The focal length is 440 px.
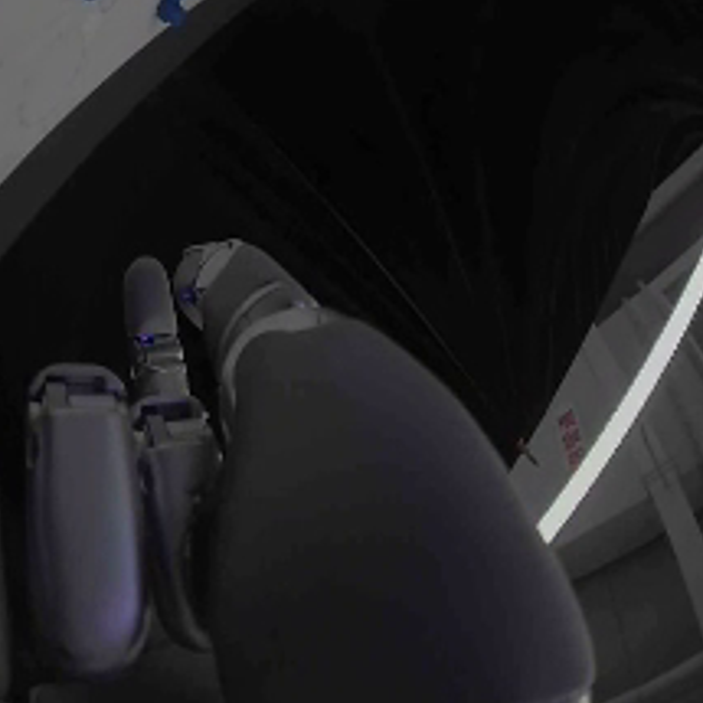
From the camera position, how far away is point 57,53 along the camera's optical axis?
202 millimetres

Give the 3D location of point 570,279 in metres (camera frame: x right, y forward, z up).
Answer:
(0.534, 1.019, 0.139)

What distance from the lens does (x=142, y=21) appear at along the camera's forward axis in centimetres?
29.1

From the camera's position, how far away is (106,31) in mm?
245

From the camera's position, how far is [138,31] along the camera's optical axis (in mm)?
299

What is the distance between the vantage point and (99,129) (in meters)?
0.36

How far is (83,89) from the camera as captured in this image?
0.27 m

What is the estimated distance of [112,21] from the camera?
245 millimetres

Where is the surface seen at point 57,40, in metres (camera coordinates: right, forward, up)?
(-0.162, 0.193, 0.149)

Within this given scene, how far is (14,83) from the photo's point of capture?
0.18 metres

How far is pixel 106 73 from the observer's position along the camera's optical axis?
0.29 m
